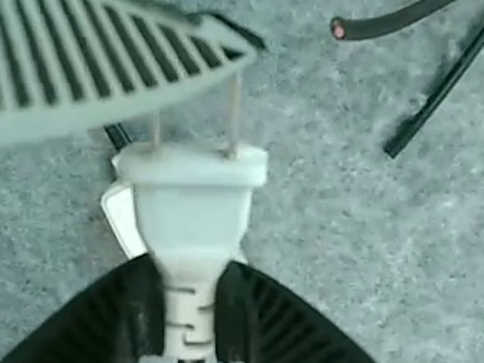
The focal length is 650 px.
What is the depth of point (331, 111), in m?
0.220
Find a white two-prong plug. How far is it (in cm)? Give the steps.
Pixel: (190, 188)
Edge pixels: (192, 145), (192, 359)
Apparent span = 359 - 145 = 214 px
True span ≈ 4.0 cm
Distance = focal length × true span / apparent span = 650 × 4.0 / 214 = 12.1 cm
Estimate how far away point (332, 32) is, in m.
0.216
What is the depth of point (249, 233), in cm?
22.3
